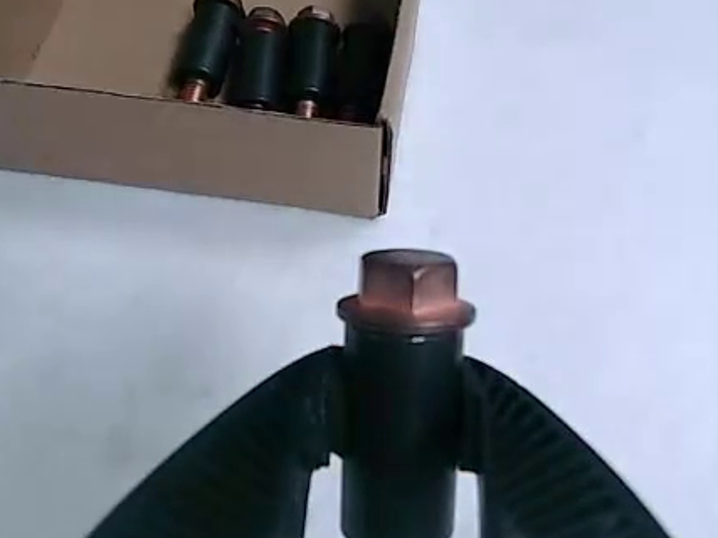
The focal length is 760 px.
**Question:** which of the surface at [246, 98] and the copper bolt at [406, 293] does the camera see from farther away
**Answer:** The surface at [246, 98] is deeper.

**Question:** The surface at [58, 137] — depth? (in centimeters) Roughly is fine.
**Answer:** It's about 27 centimeters away.

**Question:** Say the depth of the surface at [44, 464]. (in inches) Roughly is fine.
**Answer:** Roughly 9 inches from the viewpoint.

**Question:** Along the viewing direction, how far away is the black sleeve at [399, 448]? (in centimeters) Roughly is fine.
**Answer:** It's about 13 centimeters away.

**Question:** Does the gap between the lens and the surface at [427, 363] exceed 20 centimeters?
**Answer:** no

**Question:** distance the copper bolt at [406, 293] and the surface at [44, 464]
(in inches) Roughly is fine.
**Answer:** Around 6 inches.

